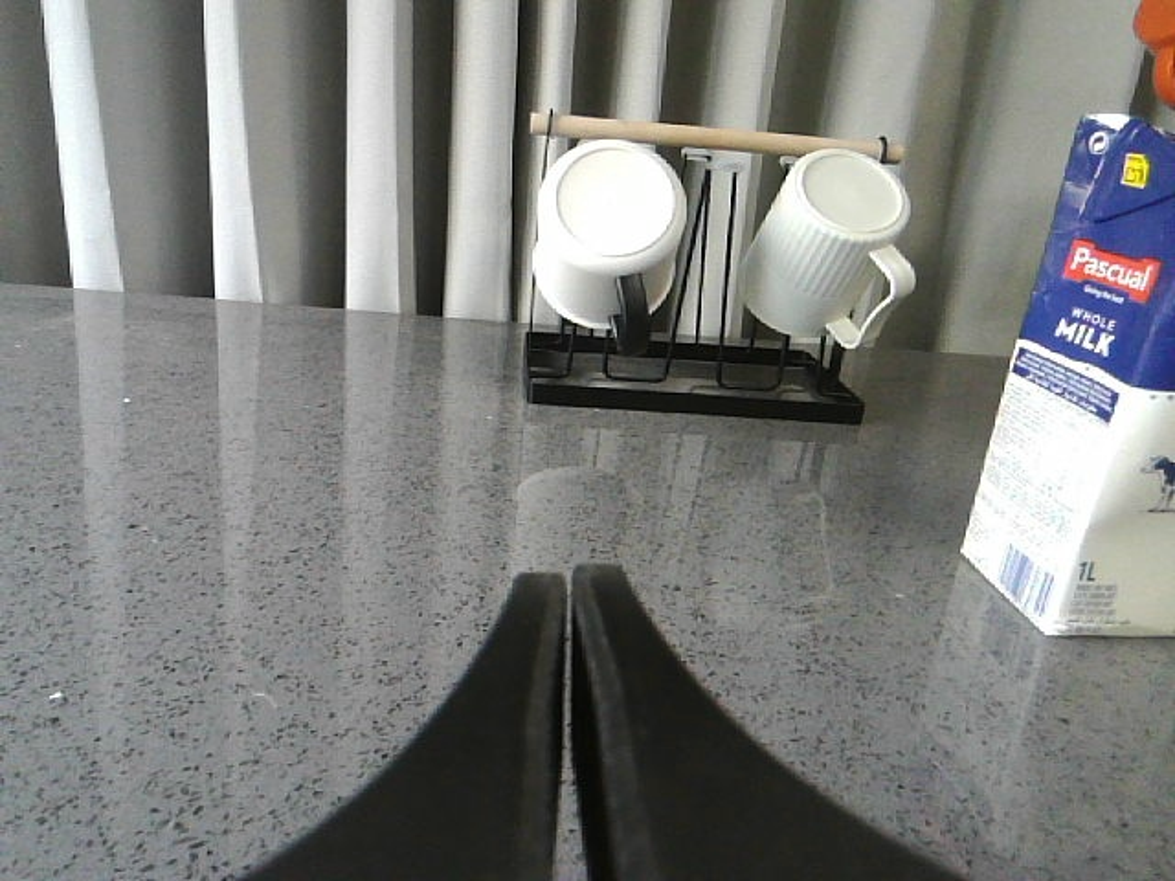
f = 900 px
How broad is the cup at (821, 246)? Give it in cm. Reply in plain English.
A grasp on the cup at (821, 246) requires a jaw opening of about 9.6 centimeters.
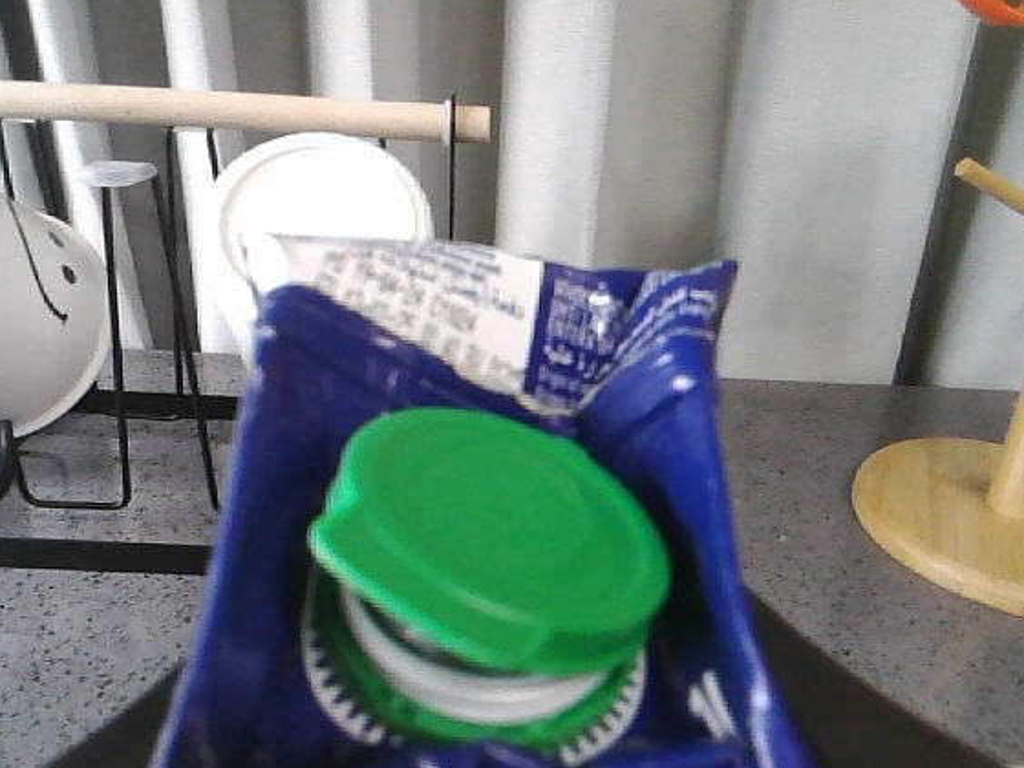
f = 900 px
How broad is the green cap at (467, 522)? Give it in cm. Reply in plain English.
A grasp on the green cap at (467, 522) requires a jaw opening of about 2.8 centimeters.
